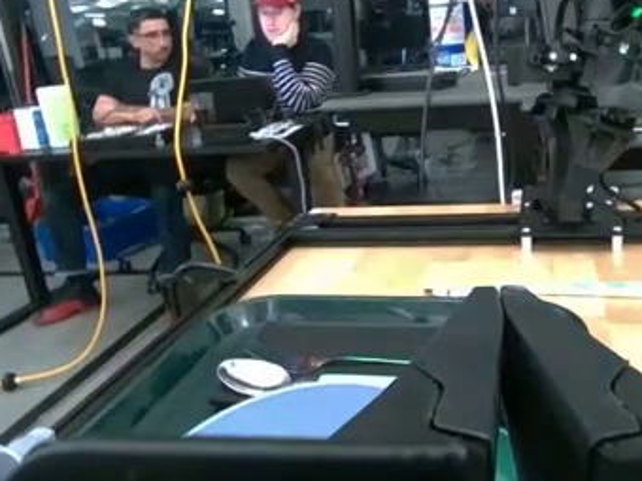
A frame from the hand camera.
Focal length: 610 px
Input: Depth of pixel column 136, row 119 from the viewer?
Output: Around 2.38 metres
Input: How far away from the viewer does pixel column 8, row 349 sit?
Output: Around 2.59 metres
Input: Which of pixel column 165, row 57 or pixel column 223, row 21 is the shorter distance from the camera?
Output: Pixel column 165, row 57
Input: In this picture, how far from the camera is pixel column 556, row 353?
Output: Around 0.07 metres
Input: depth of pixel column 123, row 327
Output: Around 2.63 metres
